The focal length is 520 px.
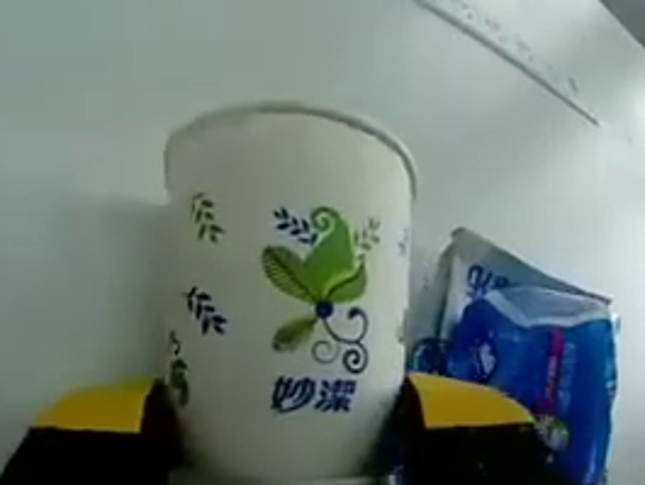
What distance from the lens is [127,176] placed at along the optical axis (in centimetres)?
15.5

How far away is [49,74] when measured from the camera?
0.151 m

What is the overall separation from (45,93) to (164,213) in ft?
0.191

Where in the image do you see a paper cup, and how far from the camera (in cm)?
[290,298], 10.0 cm

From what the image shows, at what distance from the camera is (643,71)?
0.838 metres

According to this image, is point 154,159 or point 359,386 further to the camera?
point 154,159

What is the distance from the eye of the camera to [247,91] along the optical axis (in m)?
0.201

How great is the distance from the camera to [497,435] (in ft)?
0.299

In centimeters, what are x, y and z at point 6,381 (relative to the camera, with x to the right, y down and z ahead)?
(-7.8, 3.9, 10.9)

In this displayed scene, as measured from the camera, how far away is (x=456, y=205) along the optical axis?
24.7cm

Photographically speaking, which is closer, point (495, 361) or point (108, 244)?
point (108, 244)

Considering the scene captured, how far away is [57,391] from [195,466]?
0.147ft

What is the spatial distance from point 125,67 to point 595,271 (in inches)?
11.79

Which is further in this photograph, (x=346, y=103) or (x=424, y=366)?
(x=346, y=103)

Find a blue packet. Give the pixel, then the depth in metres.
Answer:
(539, 359), 0.178 metres

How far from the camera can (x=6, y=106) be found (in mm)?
137

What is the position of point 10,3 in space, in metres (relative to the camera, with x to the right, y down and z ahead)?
(-0.117, -0.086, 0.151)

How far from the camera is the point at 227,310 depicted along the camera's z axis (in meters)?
0.101

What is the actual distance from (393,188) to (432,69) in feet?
0.690
